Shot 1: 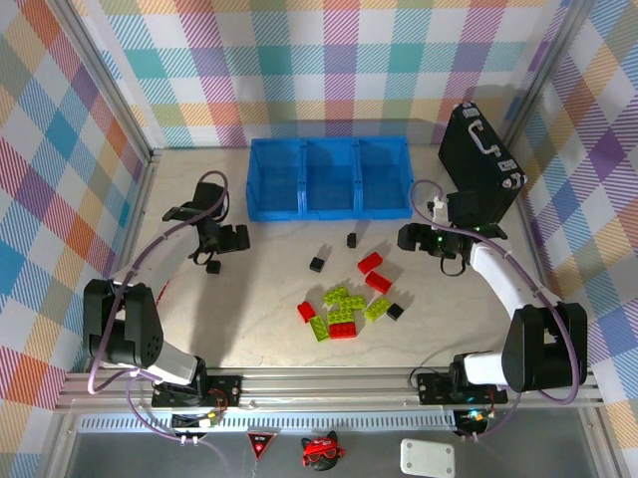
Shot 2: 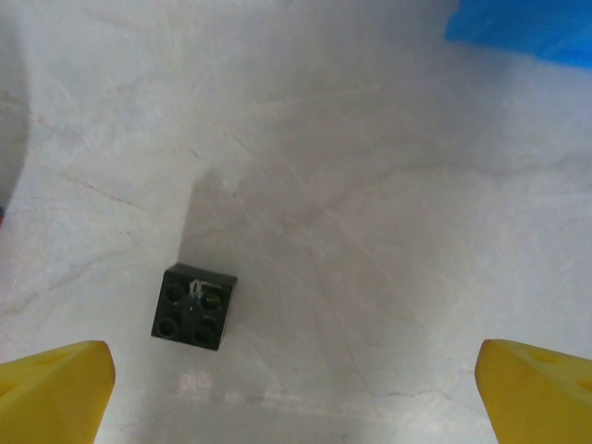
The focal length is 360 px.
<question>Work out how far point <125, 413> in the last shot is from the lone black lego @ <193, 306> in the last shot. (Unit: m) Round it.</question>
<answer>0.08 metres</answer>
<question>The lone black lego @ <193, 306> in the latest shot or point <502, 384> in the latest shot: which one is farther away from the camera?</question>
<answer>the lone black lego @ <193, 306> in the latest shot</answer>
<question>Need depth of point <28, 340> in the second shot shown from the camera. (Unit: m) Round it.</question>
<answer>0.18 metres</answer>
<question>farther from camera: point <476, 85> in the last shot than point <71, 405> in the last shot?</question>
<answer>yes</answer>
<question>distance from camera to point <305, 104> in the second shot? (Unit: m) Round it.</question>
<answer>0.18 metres</answer>
